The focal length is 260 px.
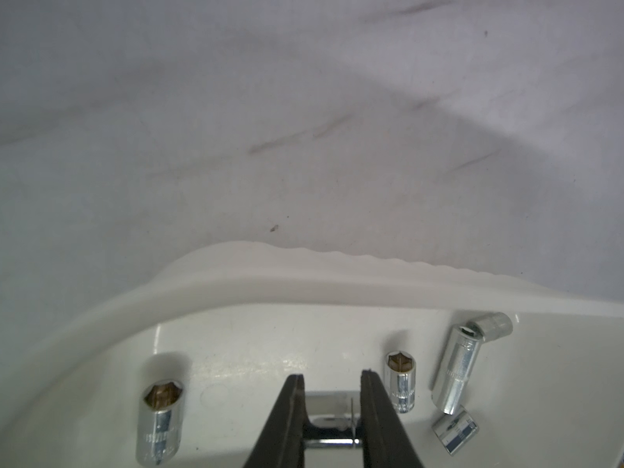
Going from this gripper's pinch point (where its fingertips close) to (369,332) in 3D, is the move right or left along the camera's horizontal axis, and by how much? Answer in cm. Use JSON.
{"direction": "right", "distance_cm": 2.7}

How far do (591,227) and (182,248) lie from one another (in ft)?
0.864

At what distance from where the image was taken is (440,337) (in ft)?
0.512

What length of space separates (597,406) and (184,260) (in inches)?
8.64

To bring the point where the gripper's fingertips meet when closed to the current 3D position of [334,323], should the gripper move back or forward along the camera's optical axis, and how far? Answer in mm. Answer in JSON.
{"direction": "forward", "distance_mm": 35}

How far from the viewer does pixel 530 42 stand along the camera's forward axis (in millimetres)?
127

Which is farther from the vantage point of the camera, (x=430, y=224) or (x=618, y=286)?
(x=618, y=286)

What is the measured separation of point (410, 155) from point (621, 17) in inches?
6.06

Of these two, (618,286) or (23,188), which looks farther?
(618,286)

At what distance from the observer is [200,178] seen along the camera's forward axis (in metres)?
0.099

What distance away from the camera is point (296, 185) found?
0.110 metres

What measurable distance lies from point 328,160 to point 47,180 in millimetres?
95

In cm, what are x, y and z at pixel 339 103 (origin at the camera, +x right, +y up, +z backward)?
(1.2, 5.0, -10.7)

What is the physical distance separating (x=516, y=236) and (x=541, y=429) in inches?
4.48

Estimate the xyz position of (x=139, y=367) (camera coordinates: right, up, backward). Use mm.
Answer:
(-69, -50, -109)

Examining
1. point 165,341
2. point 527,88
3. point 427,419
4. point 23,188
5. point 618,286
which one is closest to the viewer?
point 23,188

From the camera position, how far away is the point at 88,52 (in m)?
0.082

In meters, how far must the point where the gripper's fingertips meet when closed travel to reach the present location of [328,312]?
0.036

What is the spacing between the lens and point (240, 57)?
0.093 metres

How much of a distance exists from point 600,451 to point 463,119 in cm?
18.0

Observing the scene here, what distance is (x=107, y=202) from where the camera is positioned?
93mm

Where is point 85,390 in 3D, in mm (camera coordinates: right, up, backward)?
(-87, -56, -104)

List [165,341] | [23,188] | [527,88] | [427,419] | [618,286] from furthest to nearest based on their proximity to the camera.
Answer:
1. [618,286]
2. [427,419]
3. [527,88]
4. [165,341]
5. [23,188]

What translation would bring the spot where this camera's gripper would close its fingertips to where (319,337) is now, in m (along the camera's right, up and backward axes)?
(0.000, 0.003, -0.034)

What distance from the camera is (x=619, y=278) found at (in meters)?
0.210

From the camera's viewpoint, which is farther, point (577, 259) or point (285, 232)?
point (577, 259)

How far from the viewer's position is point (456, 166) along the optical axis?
0.132 metres
